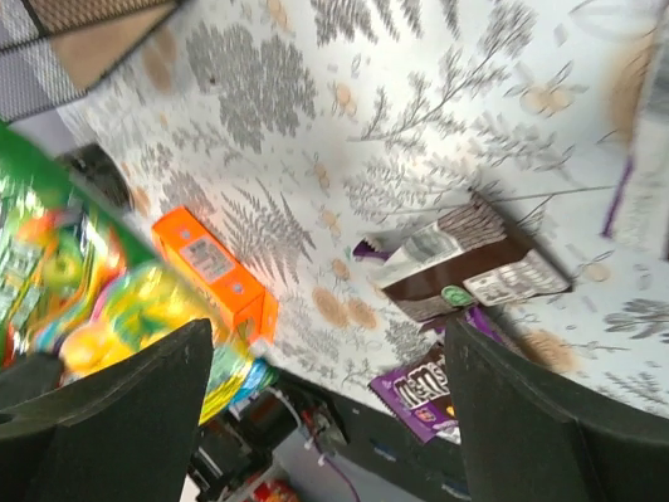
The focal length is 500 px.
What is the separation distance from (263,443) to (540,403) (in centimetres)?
52.8

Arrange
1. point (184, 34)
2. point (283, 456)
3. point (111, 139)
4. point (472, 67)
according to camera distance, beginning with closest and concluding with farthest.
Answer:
point (472, 67), point (184, 34), point (111, 139), point (283, 456)

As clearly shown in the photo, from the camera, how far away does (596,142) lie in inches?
7.09

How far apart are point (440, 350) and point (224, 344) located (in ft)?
0.478

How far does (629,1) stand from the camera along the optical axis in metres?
0.151

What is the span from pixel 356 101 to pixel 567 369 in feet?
0.574

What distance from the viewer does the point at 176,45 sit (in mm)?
358

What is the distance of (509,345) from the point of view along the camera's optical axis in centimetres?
25.2

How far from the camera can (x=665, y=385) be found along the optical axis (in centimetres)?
21.3

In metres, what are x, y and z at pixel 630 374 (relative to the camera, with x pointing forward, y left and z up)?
(0.224, -0.136, -0.057)

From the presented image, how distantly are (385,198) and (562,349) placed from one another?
4.79 inches

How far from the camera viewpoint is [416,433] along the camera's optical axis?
14.96 inches

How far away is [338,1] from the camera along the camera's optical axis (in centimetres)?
23.1

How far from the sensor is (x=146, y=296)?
18.1cm

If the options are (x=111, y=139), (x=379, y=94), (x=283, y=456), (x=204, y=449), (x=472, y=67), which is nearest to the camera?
(x=472, y=67)

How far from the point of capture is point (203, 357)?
138 mm

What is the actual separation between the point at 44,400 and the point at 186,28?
0.311 m

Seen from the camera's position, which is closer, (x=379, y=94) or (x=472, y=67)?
(x=472, y=67)

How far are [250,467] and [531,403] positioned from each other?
508mm

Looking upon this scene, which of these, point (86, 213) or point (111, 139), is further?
point (111, 139)

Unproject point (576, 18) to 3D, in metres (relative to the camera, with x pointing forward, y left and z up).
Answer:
(0.164, -0.080, 0.076)

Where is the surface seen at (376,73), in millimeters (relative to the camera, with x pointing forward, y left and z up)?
(238, -20, 84)

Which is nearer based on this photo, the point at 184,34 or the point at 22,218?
the point at 22,218
